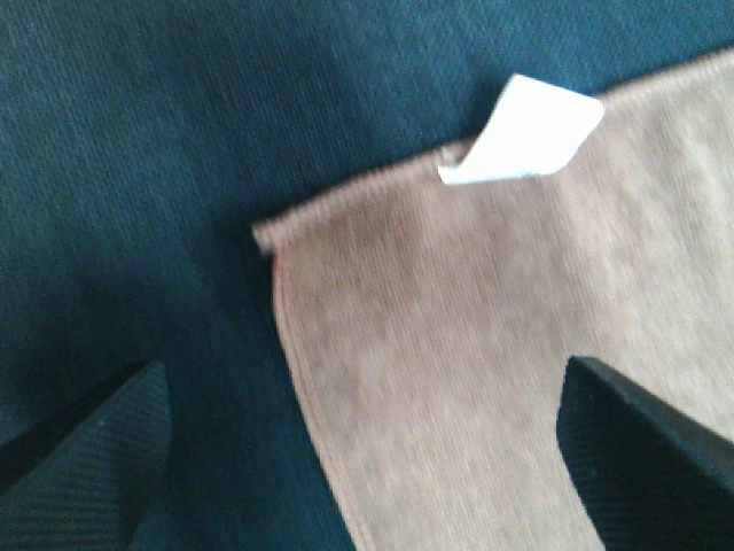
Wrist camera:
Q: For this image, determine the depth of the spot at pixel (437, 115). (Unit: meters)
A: around 0.149 m
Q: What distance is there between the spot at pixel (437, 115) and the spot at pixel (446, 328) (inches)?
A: around 2.2 in
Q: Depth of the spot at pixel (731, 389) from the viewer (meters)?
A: around 0.169 m
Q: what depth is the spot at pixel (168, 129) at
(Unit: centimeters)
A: around 13.6 cm
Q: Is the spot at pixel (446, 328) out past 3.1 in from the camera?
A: yes
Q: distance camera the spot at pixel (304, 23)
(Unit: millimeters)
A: around 141 mm
